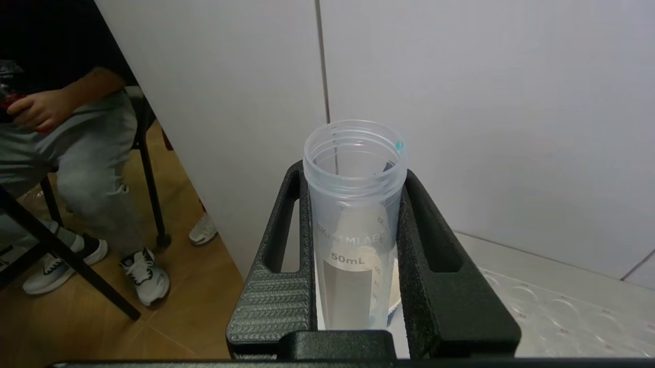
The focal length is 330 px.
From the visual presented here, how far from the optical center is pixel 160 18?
0.479 meters

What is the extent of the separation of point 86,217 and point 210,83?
826mm

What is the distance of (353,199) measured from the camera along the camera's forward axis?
10.3 centimetres

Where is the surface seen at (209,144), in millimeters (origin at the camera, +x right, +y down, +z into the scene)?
(-237, -76, 679)

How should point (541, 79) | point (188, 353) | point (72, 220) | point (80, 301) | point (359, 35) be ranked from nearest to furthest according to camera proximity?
point (541, 79), point (359, 35), point (188, 353), point (80, 301), point (72, 220)

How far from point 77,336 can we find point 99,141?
31.49 inches

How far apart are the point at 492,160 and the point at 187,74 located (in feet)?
1.570

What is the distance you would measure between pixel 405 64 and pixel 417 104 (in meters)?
0.050

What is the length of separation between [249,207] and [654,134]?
0.696 meters

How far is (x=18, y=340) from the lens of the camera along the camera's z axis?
51.67 inches

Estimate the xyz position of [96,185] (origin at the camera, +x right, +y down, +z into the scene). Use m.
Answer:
(-0.709, 0.013, 1.021)

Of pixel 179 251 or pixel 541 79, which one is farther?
pixel 179 251

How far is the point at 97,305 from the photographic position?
137.0cm

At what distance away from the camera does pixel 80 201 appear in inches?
39.42

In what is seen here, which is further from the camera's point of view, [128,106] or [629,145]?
[128,106]

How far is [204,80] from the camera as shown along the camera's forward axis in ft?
1.752

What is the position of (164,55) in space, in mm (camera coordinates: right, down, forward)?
(-263, -207, 540)

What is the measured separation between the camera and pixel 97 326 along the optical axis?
4.279ft

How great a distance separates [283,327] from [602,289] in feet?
1.630

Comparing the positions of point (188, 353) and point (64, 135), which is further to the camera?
point (188, 353)

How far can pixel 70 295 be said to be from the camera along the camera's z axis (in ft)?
4.657

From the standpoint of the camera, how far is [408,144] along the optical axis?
42.1 cm

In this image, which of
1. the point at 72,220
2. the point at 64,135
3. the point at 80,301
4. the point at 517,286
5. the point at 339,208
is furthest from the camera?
the point at 72,220
